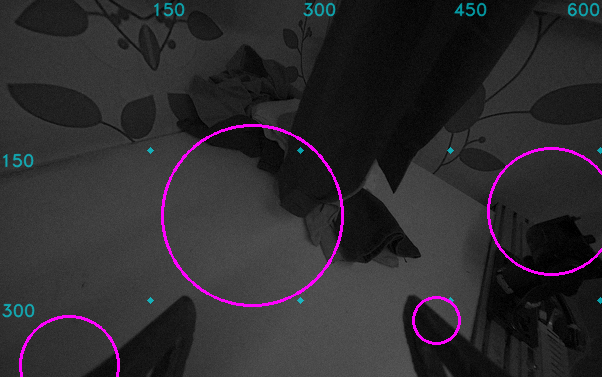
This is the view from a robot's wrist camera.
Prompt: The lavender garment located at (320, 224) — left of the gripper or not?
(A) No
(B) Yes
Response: (A)

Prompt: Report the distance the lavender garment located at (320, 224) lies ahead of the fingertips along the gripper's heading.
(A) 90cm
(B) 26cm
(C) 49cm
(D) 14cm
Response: (B)

